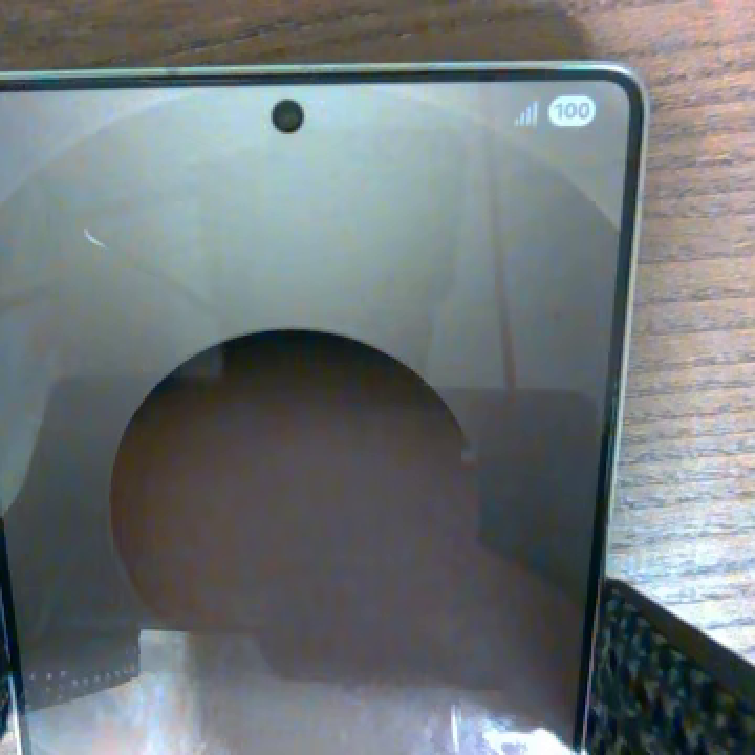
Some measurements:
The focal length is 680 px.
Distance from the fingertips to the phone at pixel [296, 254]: 2.0 inches.
